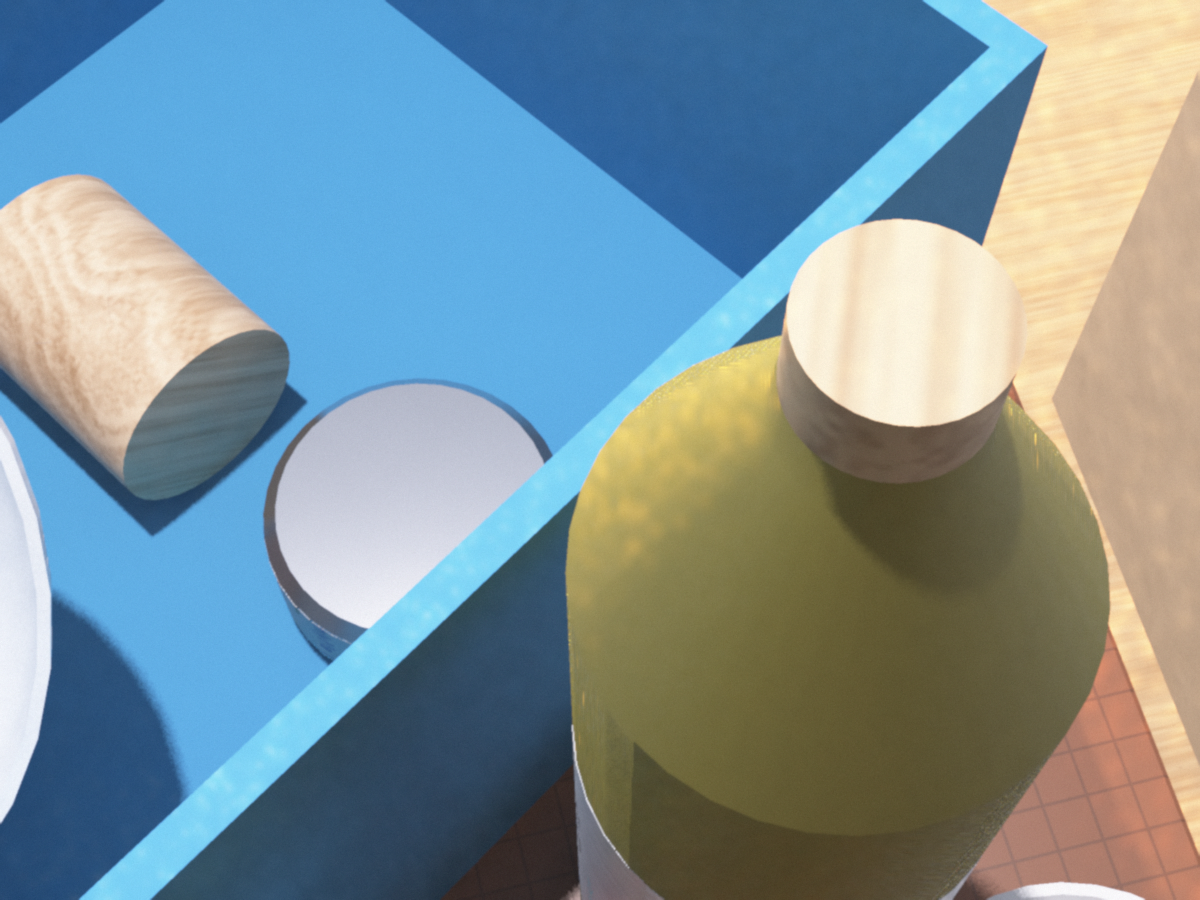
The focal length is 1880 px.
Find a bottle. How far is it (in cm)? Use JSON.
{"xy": [830, 595], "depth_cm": 25.9}
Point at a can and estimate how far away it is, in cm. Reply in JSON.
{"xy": [387, 497], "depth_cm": 52.6}
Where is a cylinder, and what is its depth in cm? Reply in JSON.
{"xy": [130, 338], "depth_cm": 51.9}
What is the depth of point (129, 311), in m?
0.52
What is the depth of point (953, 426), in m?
0.23
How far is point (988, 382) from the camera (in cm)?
23.1
